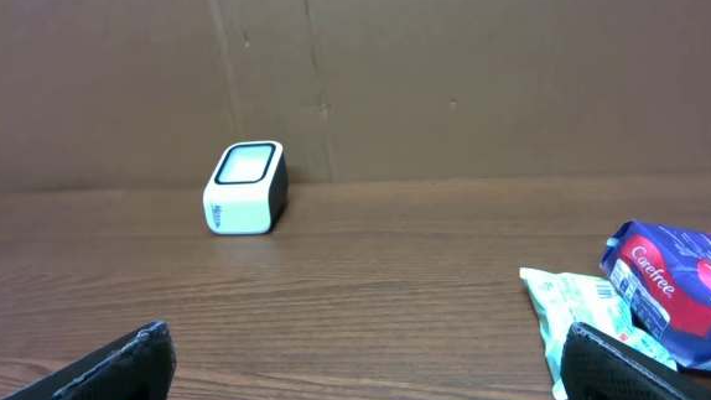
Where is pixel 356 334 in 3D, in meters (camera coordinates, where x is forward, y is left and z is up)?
(0.347, -0.001, -0.116)

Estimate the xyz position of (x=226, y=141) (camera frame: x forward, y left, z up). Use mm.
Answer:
(662, 212, 95)

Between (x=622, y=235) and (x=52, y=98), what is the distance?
2.798 ft

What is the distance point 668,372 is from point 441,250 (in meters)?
0.384

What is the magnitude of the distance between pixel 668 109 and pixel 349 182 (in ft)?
1.478

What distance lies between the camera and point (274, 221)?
55.3 centimetres

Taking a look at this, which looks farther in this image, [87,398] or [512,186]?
[512,186]

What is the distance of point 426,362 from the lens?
0.312m

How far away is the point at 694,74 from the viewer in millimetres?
490

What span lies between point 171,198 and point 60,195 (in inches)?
9.64

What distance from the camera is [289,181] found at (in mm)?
669

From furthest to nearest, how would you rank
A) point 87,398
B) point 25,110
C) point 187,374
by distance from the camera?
point 25,110 > point 187,374 > point 87,398

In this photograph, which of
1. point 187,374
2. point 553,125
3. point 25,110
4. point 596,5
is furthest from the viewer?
point 25,110

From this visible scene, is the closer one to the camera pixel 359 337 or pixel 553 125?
pixel 359 337

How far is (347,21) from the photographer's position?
54.5 cm

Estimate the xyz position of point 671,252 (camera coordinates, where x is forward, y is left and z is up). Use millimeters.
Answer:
(278, -226, -37)

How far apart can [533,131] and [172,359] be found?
1.849 ft

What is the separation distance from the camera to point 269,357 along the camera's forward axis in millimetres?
336

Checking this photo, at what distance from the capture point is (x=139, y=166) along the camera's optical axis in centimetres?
71.9

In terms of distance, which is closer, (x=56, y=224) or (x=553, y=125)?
(x=553, y=125)

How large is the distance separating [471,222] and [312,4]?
36.0 centimetres

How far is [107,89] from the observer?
66.5 centimetres

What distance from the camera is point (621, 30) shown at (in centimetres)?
48.5
